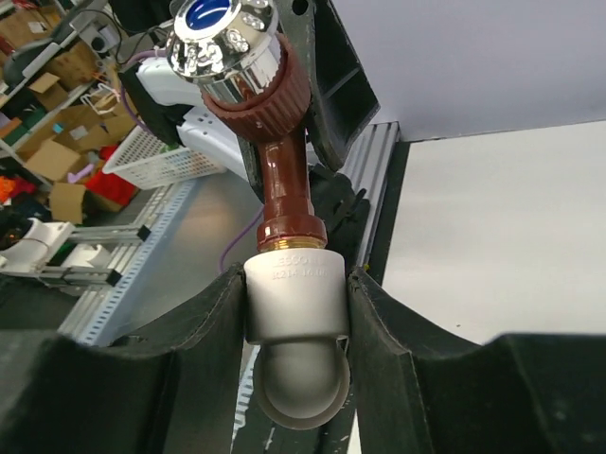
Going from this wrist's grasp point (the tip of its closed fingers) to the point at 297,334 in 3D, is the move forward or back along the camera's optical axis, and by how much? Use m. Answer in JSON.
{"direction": "back", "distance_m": 0.031}

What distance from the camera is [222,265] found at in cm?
66.2

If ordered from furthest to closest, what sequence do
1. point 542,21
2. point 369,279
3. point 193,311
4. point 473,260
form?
point 542,21 → point 473,260 → point 369,279 → point 193,311

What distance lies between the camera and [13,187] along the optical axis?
272.2cm

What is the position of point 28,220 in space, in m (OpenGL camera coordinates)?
(-0.640, 0.013, -0.852)

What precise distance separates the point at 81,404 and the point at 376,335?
6.4 centimetres

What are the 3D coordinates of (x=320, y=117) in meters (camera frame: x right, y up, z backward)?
(0.006, 0.043, -0.148)

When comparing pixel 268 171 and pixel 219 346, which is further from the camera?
pixel 268 171

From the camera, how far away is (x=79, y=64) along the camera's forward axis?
325.6 cm

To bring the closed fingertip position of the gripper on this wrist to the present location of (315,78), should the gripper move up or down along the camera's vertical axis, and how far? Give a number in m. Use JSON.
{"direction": "up", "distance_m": 0.080}

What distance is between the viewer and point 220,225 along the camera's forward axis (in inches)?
29.08

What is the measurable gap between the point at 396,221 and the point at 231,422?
49.3cm

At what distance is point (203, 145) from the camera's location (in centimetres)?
51.0

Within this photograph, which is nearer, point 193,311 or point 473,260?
point 193,311

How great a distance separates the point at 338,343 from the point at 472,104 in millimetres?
650

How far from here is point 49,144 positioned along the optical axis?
2.607 meters

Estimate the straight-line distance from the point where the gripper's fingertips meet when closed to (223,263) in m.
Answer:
0.536

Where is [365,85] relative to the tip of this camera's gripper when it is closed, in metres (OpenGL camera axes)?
(0.035, 0.093, -0.047)

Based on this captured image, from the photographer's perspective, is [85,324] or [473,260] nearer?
[473,260]

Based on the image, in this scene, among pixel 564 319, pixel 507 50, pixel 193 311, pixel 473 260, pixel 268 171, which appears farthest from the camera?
pixel 507 50

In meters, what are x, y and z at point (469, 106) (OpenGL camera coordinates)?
(0.295, 0.215, -0.658)

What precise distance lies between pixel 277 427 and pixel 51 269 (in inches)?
26.37

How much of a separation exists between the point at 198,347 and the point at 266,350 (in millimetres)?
51

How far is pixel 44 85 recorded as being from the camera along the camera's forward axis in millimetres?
2972

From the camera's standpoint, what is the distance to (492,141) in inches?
23.70

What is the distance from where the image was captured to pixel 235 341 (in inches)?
4.59

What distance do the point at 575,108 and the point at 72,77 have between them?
150.04 inches
